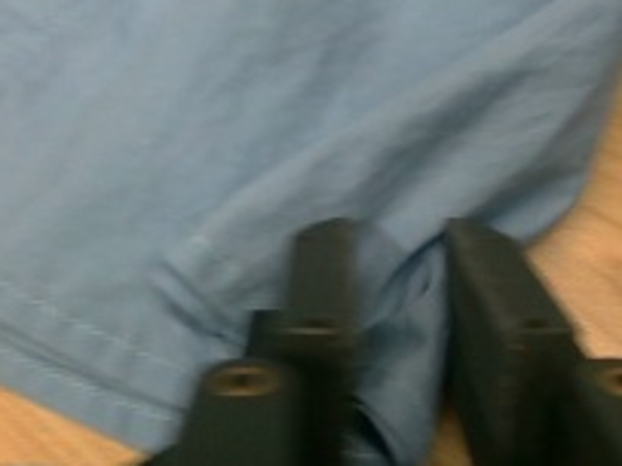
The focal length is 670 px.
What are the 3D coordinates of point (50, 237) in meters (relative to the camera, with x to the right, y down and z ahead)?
(-0.041, 0.001, 0.106)

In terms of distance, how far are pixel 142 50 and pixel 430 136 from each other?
56 mm

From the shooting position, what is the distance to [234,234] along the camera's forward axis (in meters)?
0.101

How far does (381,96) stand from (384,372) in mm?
48

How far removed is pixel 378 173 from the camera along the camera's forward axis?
3.98 inches

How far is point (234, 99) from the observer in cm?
11.4

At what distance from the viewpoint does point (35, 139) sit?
0.382ft

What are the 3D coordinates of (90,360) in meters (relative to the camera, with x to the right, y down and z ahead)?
(-0.032, 0.019, 0.099)

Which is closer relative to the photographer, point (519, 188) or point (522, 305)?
point (522, 305)

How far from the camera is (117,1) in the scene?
130 mm

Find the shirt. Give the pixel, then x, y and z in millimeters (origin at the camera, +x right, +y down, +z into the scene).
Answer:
(154,65), at (-28, -30, 119)

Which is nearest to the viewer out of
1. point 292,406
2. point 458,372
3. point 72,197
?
point 292,406

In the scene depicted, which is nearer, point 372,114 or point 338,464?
point 338,464

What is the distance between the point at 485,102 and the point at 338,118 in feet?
0.081

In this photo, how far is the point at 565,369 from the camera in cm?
7.1

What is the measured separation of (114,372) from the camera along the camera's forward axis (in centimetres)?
9.8

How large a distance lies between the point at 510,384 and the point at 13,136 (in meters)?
0.093

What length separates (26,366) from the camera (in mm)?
99
